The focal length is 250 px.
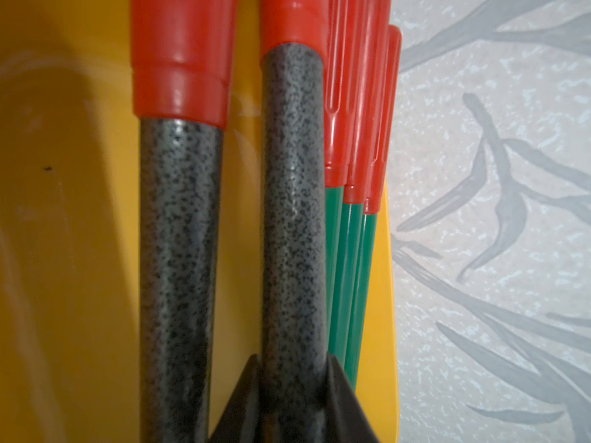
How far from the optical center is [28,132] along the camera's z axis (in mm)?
94

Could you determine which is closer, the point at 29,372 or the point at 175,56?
the point at 175,56

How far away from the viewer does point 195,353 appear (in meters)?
0.07

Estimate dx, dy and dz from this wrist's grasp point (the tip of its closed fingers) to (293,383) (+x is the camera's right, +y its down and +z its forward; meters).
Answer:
(0.001, -0.006, -0.021)

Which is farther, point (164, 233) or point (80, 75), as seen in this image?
point (80, 75)

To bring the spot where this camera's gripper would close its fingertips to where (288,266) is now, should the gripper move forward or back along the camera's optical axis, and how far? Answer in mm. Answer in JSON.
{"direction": "back", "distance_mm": 20}

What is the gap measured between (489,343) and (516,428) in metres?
0.11

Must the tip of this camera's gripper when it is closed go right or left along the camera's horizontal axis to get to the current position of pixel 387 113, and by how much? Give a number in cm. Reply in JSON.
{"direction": "right", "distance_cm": 5.9}

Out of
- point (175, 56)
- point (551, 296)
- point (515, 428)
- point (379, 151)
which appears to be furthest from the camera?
point (515, 428)

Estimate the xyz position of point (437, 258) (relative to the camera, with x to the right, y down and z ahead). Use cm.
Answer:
(19.2, 4.7, 34.2)

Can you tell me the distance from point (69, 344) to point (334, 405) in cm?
11.2

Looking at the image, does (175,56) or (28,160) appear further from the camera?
(28,160)

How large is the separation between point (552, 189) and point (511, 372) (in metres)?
0.22

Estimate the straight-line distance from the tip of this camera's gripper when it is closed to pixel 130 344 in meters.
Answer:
0.09

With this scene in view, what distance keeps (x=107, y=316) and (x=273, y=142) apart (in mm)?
110

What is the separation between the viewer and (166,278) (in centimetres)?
6.2

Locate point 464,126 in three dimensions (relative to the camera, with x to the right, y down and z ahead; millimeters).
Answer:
(198, -104, 297)

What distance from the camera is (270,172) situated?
0.255 feet

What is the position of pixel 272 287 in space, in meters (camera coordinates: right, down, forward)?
(-0.007, 0.019, 0.076)

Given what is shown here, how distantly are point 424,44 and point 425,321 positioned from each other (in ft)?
1.12

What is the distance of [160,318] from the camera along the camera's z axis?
63mm

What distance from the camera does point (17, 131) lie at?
91 millimetres

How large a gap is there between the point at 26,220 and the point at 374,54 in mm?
174

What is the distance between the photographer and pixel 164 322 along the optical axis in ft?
0.21

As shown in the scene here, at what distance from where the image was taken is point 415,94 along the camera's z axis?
1.046ft

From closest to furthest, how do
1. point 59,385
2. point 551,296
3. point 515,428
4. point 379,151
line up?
point 59,385 < point 379,151 < point 551,296 < point 515,428

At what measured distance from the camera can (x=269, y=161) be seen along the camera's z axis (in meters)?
0.08
